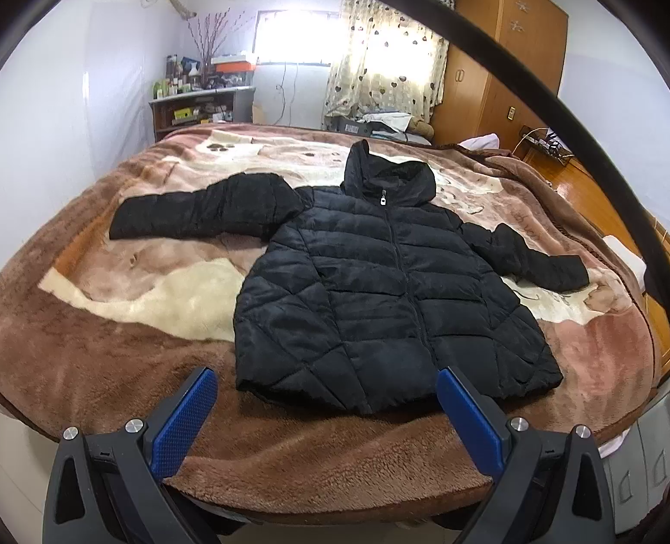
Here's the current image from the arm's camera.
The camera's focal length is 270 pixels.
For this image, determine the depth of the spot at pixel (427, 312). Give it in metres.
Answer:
Approximately 0.366 metres.
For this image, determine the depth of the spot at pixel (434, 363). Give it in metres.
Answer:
Approximately 0.292 metres.
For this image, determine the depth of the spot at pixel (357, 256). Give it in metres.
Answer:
Approximately 0.443 metres.
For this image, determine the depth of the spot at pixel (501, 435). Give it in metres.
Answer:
Approximately 0.058 metres.
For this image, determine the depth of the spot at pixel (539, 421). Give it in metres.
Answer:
Approximately 0.242 metres.
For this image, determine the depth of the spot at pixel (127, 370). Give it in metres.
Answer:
Approximately 0.216 metres.
